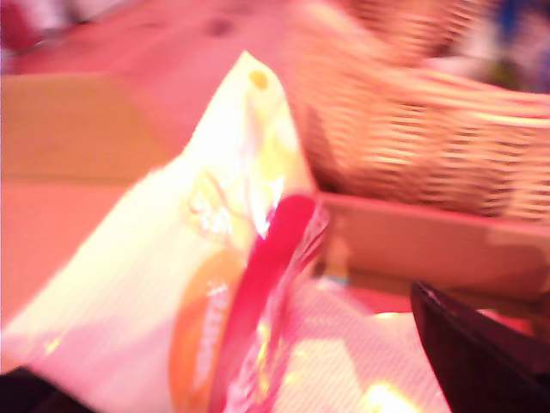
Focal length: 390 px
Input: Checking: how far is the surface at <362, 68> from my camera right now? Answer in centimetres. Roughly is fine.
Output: About 18 centimetres.
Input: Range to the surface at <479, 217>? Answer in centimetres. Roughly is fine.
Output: About 20 centimetres.
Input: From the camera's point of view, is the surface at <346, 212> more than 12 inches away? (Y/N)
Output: N.
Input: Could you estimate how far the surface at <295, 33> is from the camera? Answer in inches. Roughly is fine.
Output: About 8 inches.
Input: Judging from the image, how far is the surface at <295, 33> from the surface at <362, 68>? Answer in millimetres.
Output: About 49 millimetres.
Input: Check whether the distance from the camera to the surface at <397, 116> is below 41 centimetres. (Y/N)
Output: Y.
